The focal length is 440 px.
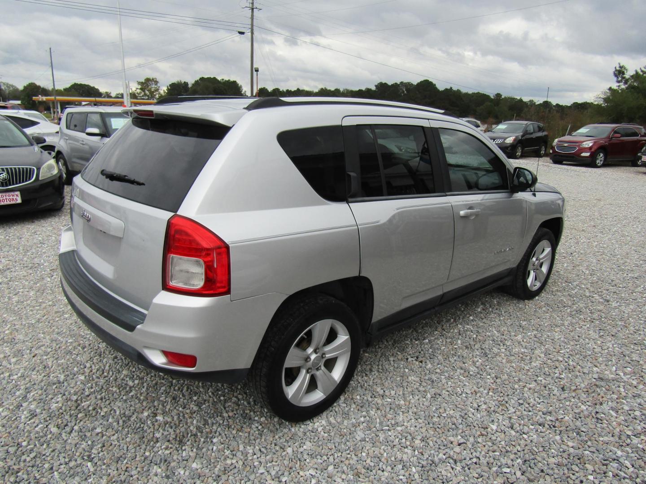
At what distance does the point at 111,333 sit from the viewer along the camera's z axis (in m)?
2.23

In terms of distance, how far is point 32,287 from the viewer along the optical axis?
13.8 ft

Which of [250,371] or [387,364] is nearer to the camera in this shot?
[250,371]

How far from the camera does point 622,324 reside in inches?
157

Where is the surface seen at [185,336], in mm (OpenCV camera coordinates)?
(-626, 428, 1996)

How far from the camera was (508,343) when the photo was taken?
355cm

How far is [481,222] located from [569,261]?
10.1 ft

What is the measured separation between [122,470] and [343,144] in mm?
2052

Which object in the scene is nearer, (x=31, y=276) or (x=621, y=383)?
(x=621, y=383)

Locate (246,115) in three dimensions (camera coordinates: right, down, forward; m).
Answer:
(-0.39, -0.64, 2.24)

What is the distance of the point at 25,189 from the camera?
20.7ft

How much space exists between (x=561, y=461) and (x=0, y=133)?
837 centimetres

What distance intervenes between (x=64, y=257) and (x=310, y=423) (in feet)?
6.17

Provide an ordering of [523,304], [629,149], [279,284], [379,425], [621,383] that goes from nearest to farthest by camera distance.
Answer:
[279,284], [379,425], [621,383], [523,304], [629,149]

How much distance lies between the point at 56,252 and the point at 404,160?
14.4 feet

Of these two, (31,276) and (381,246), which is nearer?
(381,246)

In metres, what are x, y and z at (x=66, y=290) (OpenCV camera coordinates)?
(-1.57, 0.29, 2.68)

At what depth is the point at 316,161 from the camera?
7.84 ft

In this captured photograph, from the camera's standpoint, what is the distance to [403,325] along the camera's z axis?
302cm

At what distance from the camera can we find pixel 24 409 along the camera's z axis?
2.55 meters

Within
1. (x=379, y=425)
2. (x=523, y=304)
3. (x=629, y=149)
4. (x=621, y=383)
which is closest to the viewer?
(x=379, y=425)

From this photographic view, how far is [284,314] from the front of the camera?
89.3 inches

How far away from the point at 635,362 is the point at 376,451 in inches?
92.0
